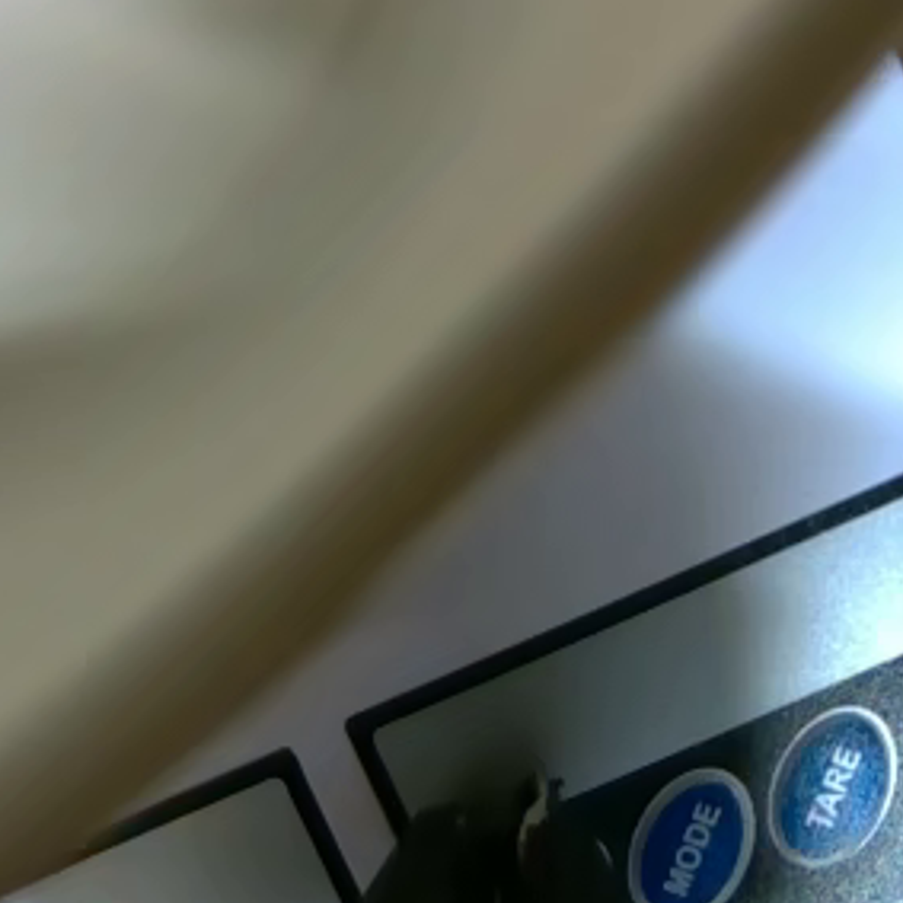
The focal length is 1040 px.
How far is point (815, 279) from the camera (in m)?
0.10
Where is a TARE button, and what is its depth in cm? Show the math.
Pixel: (837, 764)
Endpoints: (832, 709), (832, 863)
Size in pixels = 863 − 709 = 154 px
True size ≈ 1.4 cm
Distance = focal length × true size ÷ size in pixels = 1040 × 1.4 ÷ 154 = 9.5 cm
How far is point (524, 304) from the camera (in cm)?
9.4
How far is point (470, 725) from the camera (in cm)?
9.7
